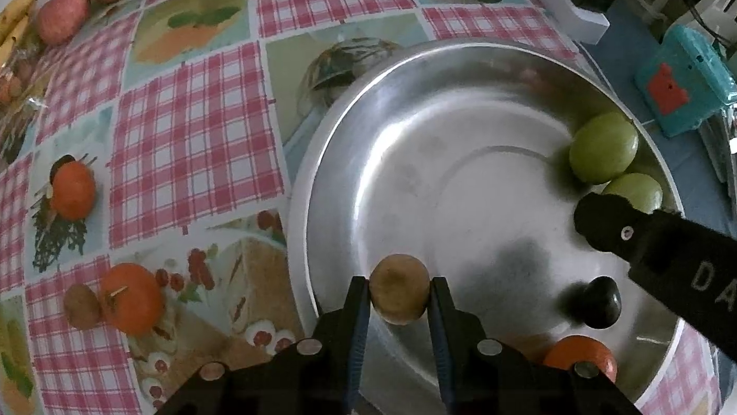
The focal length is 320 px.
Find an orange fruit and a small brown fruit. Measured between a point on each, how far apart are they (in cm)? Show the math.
Orange fruit: at (573, 349), depth ≈ 12.2 cm
Small brown fruit: at (399, 282), depth ≈ 11.1 cm
Difference across the image ≈ 9.1 cm
Depth difference = 12.2 − 11.1 = 1.1 cm
Straight-line distance = √(difference across the image² + depth difference²) = √(9.1² + 1.1²) = 9.2 cm
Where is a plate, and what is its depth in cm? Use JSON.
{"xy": [440, 157], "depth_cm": 17.6}
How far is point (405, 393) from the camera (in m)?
0.121
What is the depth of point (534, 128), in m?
0.191
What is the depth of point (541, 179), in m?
0.180
